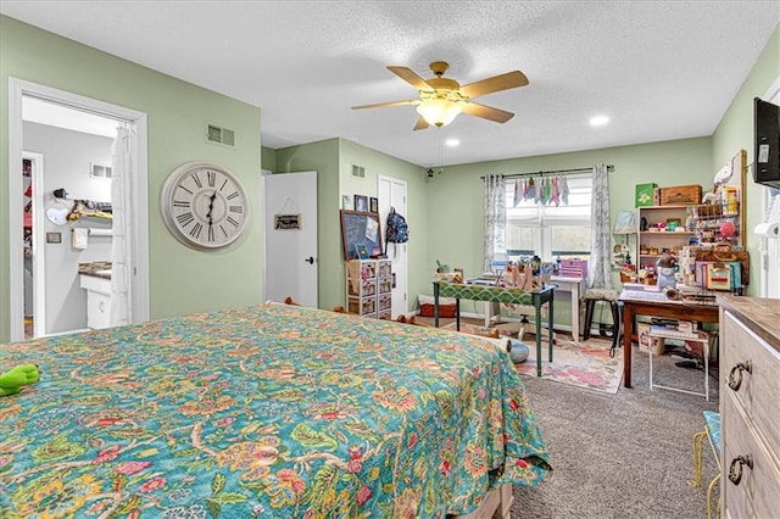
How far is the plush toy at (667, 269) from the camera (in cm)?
351.2
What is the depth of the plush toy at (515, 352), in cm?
377.3
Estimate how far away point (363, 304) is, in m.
4.75
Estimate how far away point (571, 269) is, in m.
5.09
